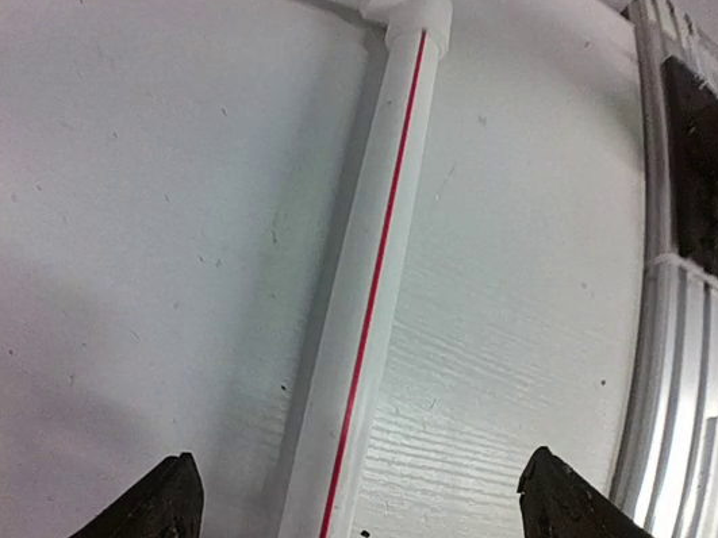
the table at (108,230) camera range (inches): 6.8
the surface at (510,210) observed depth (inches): 9.0
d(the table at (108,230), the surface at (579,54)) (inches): 13.0
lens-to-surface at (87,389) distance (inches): 6.1
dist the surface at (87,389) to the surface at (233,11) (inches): 8.0
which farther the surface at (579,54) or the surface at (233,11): surface at (579,54)
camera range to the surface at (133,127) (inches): 7.4
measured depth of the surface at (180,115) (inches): 7.7
